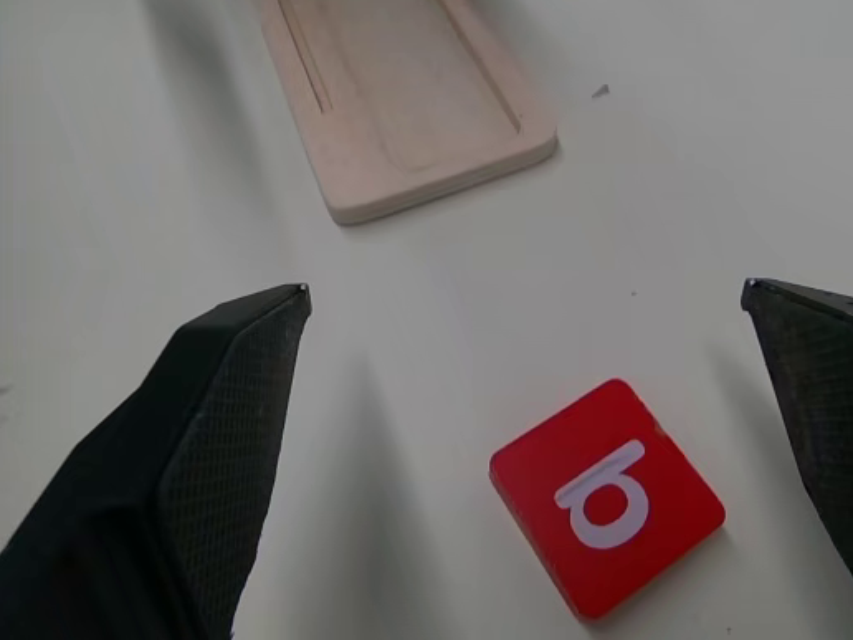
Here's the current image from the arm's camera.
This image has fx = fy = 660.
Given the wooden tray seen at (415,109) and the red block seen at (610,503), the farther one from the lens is the wooden tray.
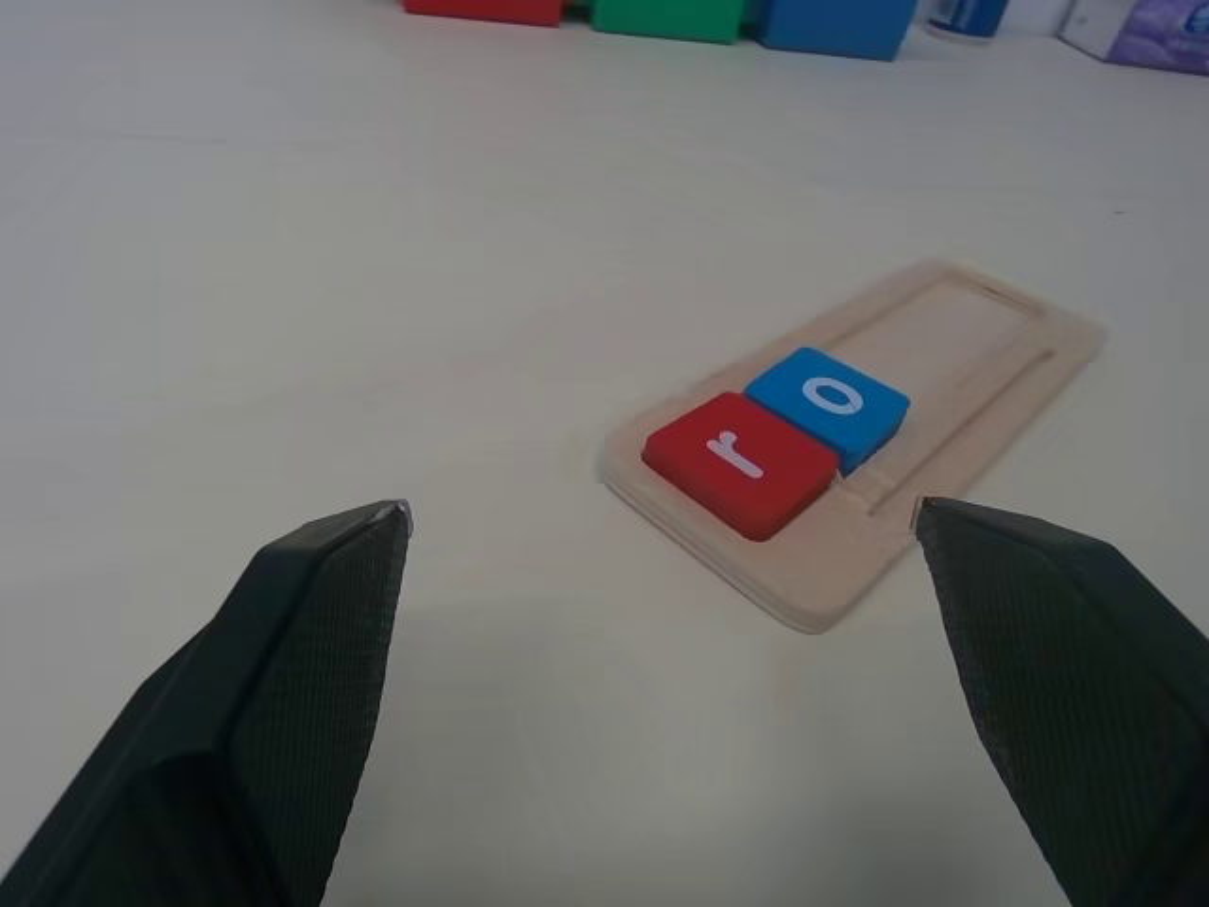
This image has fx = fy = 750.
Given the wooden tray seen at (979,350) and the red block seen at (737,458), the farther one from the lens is the wooden tray.
